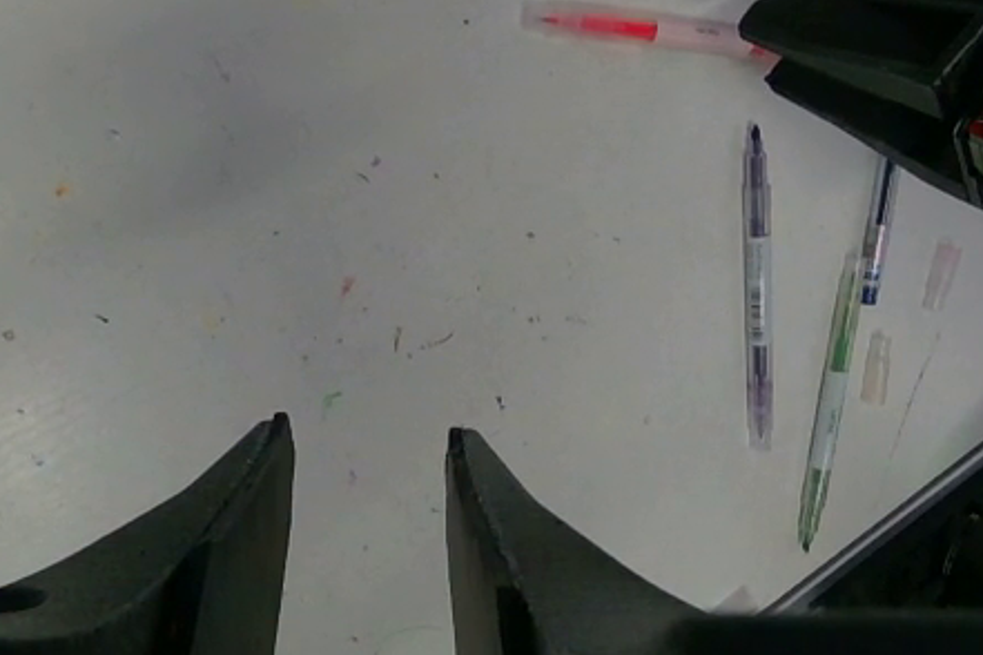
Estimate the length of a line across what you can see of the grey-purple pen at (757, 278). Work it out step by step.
Real size: about 14.8 cm
Edge pixels: (755, 123), (761, 448)
Size in the image = sqrt((761 - 755)^2 + (448 - 123)^2) = 325 px
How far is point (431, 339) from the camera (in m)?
0.310
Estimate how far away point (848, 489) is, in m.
0.439
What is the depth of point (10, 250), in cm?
24.2
